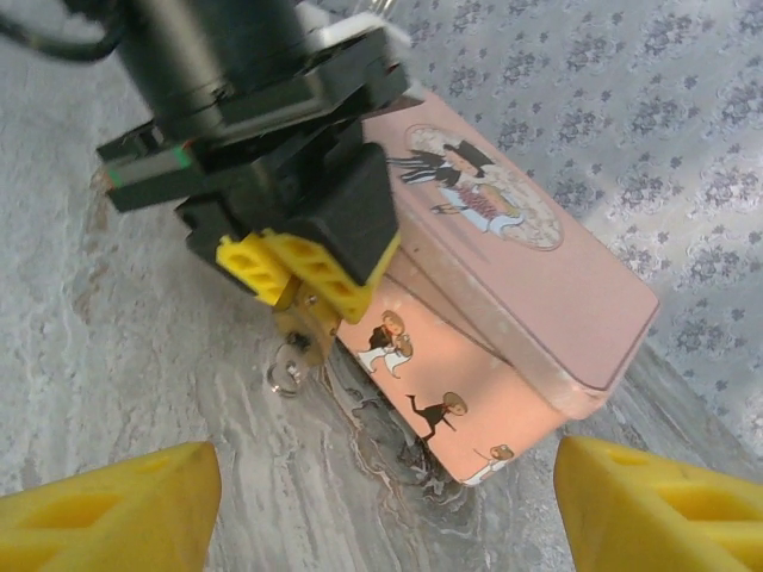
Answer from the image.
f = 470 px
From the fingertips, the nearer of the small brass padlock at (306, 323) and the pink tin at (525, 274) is the small brass padlock.
